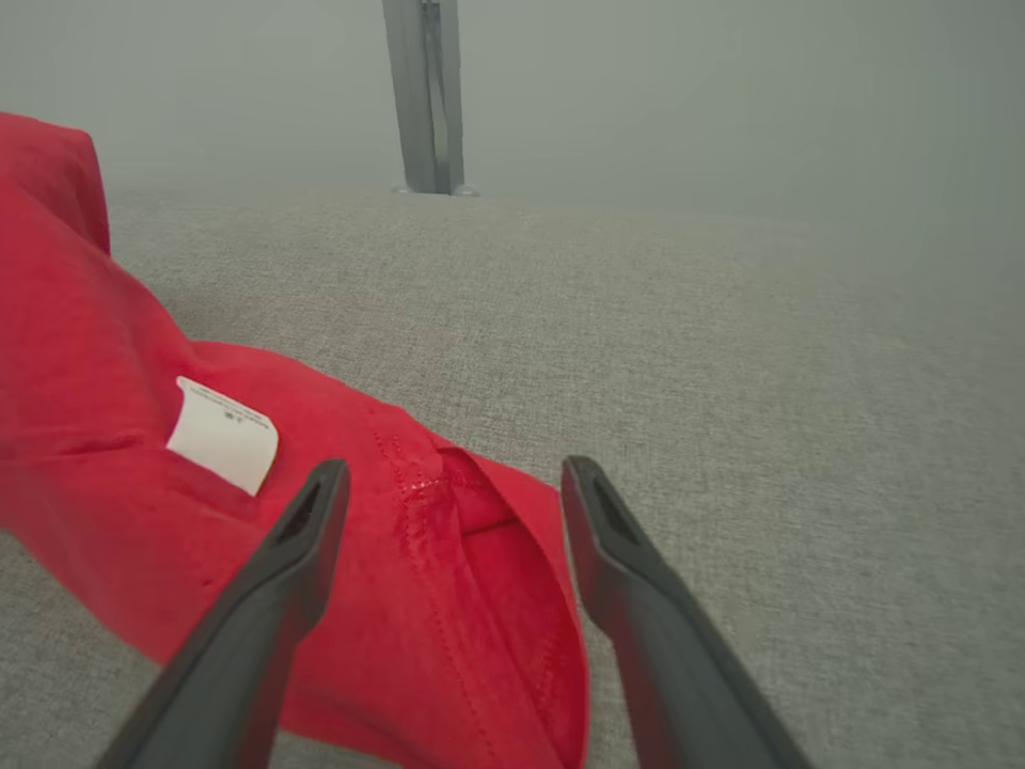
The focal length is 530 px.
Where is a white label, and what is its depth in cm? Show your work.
Position in the image: (223, 434)
Opposite edges: (179, 414), (273, 463)
Apparent size = sqrt((273 - 179)^2 + (463 - 414)^2) = 106 px
Real size ≈ 2.4 cm
Depth = focal length * real size / apparent size = 530 * 2.4 / 106 = 12.0 cm
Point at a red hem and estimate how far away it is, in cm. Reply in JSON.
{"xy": [491, 577], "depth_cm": 14.6}
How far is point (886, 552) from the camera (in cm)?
15.0
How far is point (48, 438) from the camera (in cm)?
10.8
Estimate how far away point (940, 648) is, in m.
0.131
